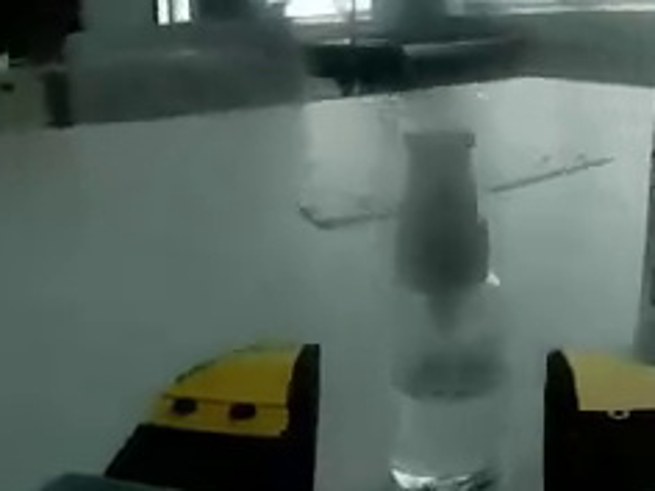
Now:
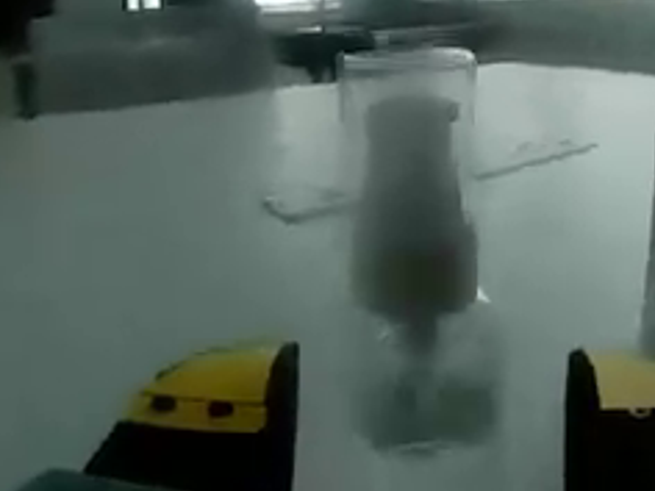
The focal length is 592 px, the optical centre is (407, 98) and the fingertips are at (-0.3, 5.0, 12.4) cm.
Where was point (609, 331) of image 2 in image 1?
[605, 326]
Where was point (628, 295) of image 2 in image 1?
[626, 294]
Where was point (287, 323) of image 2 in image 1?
[321, 317]
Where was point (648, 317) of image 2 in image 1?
[643, 313]
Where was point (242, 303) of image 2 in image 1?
[281, 300]
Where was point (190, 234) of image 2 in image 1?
[230, 238]
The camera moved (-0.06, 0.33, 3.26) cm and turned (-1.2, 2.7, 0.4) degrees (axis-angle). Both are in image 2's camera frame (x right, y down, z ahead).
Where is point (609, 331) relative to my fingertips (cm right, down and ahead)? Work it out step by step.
In image 1: (605, 326)
Lens distortion: too large to triangulate
Estimated depth ≈ 21.2 cm
Right of the camera ≈ 8.0 cm
Down from the camera ≈ 9.3 cm
Offset = (right, down, depth) - fingertips = (8.0, 9.3, 21.2) - (-0.3, 5.0, 12.4) = (8.3, 4.3, 8.8) cm
Between the fingers? no
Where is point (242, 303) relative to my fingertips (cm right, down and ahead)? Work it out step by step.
In image 1: (281, 300)
Lens distortion: too large to triangulate
Estimated depth ≈ 25.3 cm
Right of the camera ≈ -7.6 cm
Down from the camera ≈ 9.5 cm
Offset = (right, down, depth) - fingertips = (-7.6, 9.5, 25.3) - (-0.3, 5.0, 12.4) = (-7.3, 4.5, 12.9) cm
Between the fingers? no
